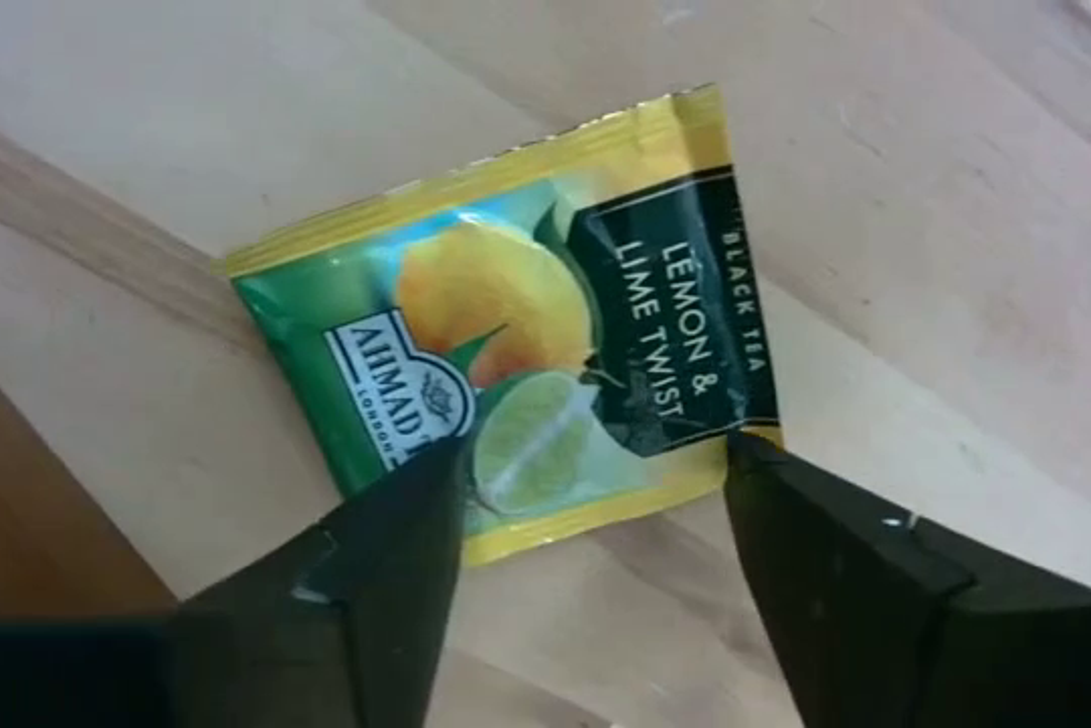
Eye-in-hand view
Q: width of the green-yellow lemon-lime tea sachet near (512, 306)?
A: Close to 7.1 centimeters.
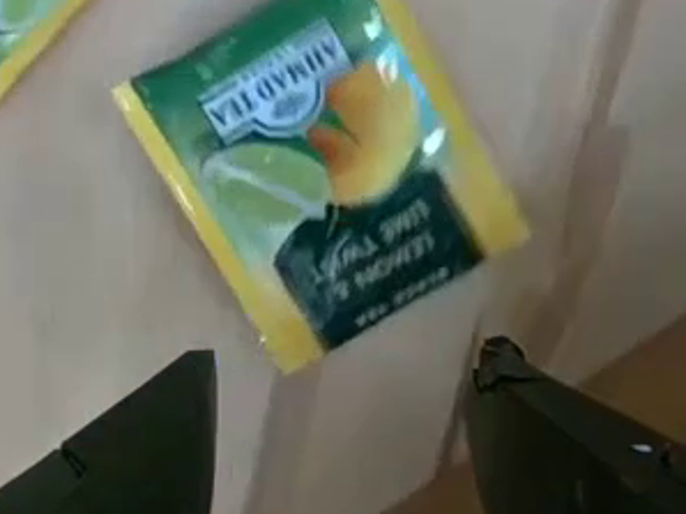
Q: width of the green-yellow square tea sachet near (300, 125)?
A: Close to 6.5 centimeters.
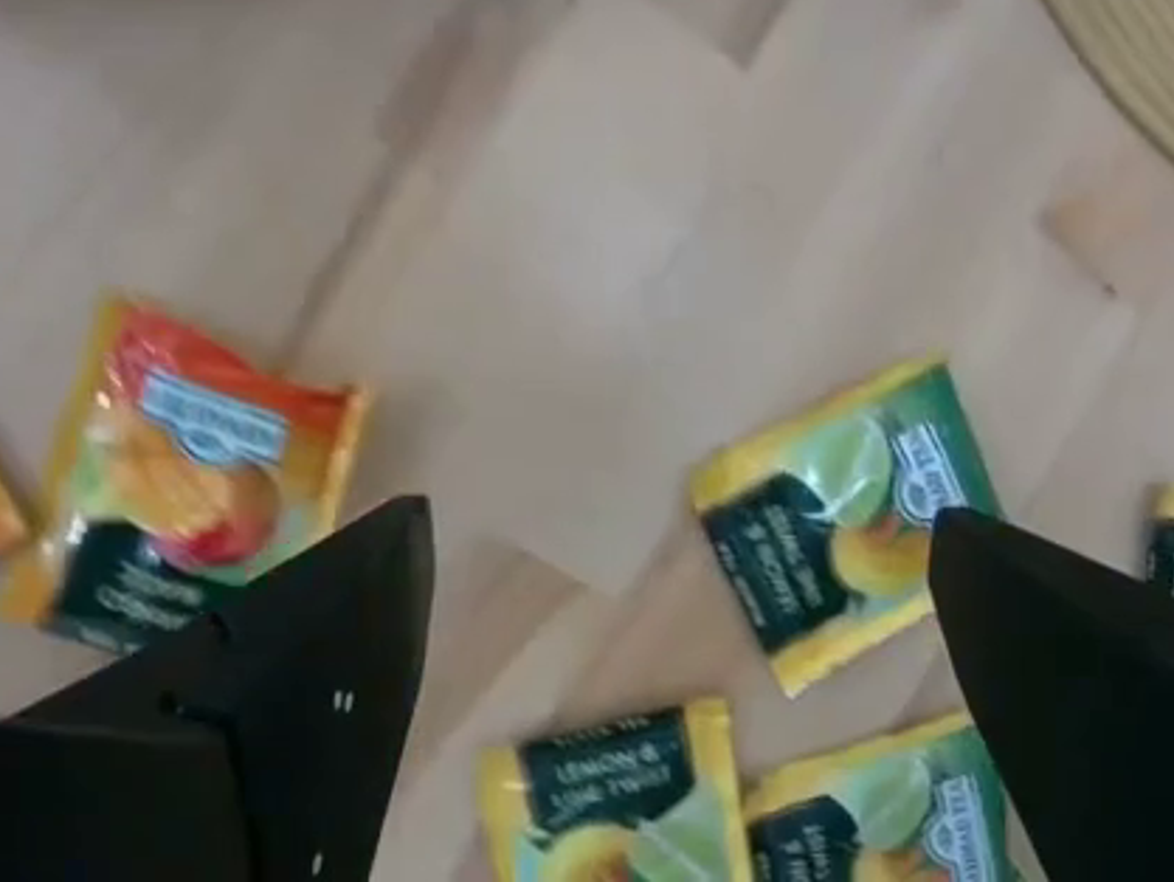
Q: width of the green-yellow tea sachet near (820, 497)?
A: Close to 7.3 centimeters.
